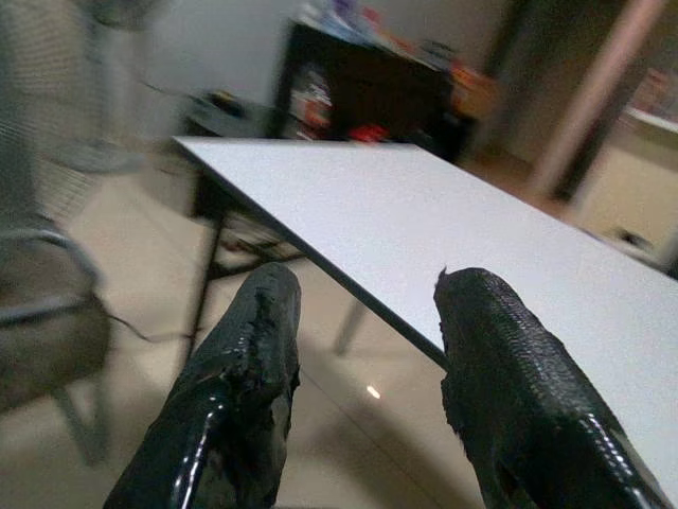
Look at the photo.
Input: How far is pixel (73, 257) from me, looking through this camera? Reply in plain English.
Output: Maybe 686 millimetres.
Input: How far is pixel (296, 303) from me, looking through this camera? Reply in plain English.
Output: 94 millimetres.
Input: From the camera, how far is pixel (470, 187)? Reply in plain English.
Output: Approximately 858 millimetres.
Input: Is pixel (266, 271) more in the foreground than pixel (553, 352)? (Y/N)
Output: N
Input: Estimate how far from the lens pixel (531, 339) is. Reply in plain English.
Output: Its depth is about 67 millimetres.
Input: From the camera, how far is pixel (546, 365)? Reply in plain English.
Output: Close to 62 millimetres.
Input: In three-dimensional space, how far apart are pixel (531, 339) and pixel (546, 365)? Reply in plain English.
Output: Roughly 6 millimetres.
